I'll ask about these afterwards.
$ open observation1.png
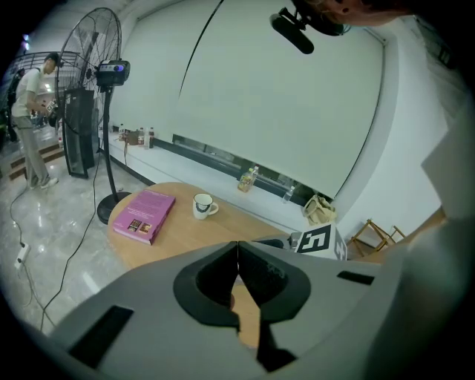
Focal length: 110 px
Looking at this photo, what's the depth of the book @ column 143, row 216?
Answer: 13.0 inches
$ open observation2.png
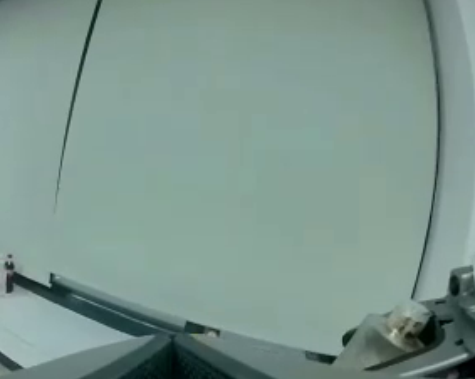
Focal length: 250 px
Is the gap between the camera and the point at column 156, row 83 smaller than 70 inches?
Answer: Yep
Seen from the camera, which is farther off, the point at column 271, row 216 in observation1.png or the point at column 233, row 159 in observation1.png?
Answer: The point at column 233, row 159 in observation1.png
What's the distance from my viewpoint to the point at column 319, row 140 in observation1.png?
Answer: 28.6 inches
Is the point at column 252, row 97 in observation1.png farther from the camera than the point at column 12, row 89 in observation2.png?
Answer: Nope
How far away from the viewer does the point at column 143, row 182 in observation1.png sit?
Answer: 44.3 inches
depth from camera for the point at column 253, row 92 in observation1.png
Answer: 27.2 inches
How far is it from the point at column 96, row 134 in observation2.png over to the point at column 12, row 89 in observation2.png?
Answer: 32.0 inches
